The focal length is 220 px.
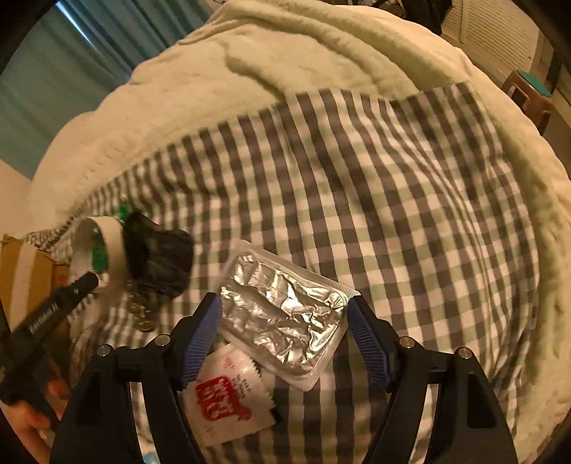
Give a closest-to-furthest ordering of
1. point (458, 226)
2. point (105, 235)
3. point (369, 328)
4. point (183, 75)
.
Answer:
point (369, 328) < point (458, 226) < point (105, 235) < point (183, 75)

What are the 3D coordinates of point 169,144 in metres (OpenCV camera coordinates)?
(-0.110, -0.091, 0.176)

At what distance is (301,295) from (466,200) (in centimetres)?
15.4

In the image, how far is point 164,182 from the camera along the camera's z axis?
0.601 feet

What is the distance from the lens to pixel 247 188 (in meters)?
0.172

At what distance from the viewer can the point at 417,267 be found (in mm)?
118

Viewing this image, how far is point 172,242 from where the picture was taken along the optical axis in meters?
0.152

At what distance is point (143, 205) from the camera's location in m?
0.195

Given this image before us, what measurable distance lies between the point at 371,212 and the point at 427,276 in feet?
0.181

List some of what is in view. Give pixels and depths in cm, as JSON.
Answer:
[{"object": "grey-and-white checked cloth", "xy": [375, 186], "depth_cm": 13.3}]

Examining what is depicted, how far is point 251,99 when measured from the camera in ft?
0.568

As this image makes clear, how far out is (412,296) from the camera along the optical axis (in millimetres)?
114

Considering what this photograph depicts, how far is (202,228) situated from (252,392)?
0.431ft

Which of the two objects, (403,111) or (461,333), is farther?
(403,111)

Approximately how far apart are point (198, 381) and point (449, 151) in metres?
0.262

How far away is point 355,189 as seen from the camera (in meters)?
0.140

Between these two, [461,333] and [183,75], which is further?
[183,75]

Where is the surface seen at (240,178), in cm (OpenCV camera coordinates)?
(-3.6, -5.0, 17.4)
